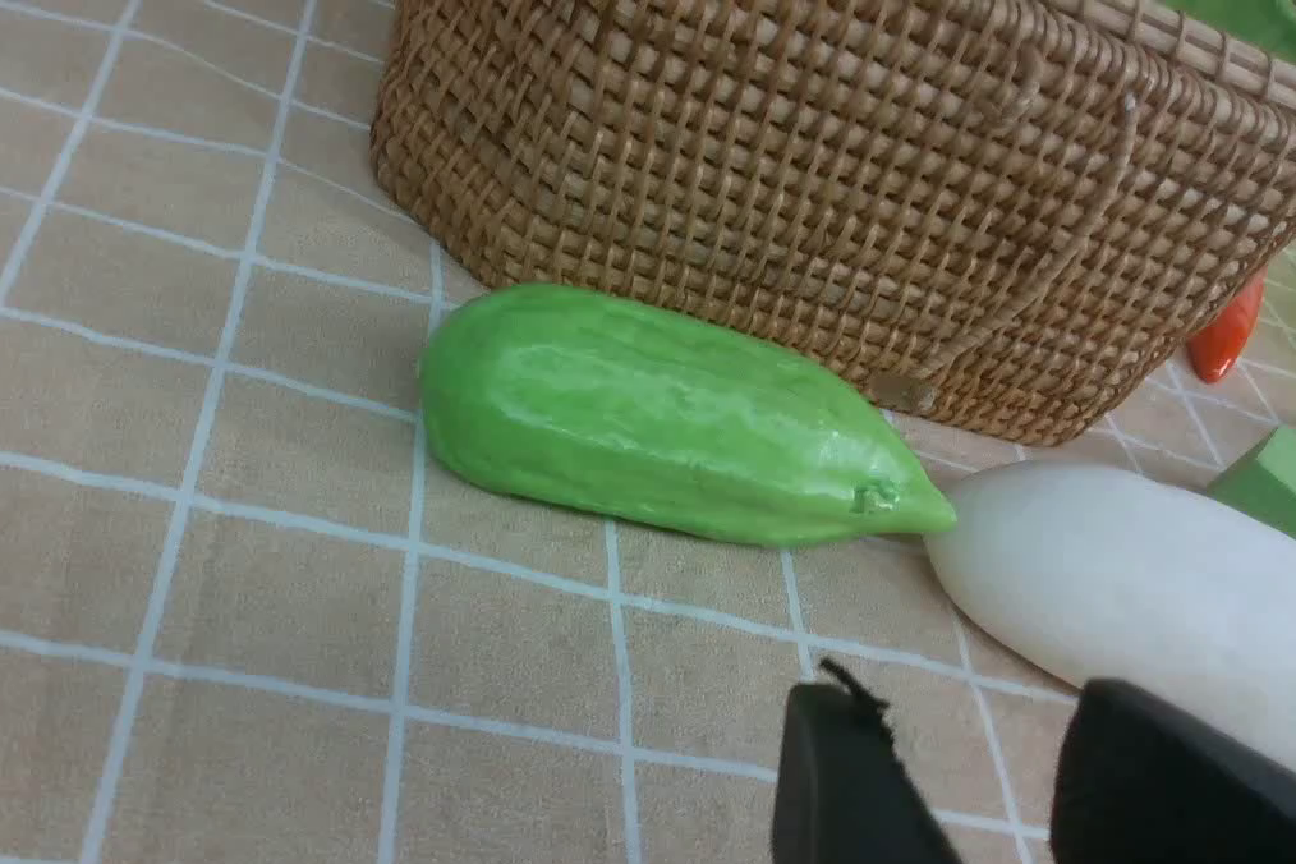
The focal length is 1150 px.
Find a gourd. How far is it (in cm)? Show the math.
Position in the image: (616, 410)
Opposite edges: (422, 365), (925, 474)
Size in the image = √((925 − 422)² + (474 − 365)²) = 515 px
Real size ≈ 11.8 cm
Depth = focal length × real size / size in the image = 1150 × 11.8 / 515 = 26.3 cm
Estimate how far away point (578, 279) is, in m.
0.30
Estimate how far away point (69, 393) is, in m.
0.24
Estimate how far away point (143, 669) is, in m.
0.21
